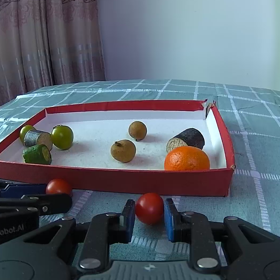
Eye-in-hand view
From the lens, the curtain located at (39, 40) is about 91.1cm away.
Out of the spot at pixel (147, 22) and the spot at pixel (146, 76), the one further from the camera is the spot at pixel (146, 76).
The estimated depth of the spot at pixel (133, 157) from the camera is 24.3cm.
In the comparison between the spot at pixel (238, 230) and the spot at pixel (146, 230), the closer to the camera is the spot at pixel (238, 230).
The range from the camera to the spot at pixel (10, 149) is 27.6cm.
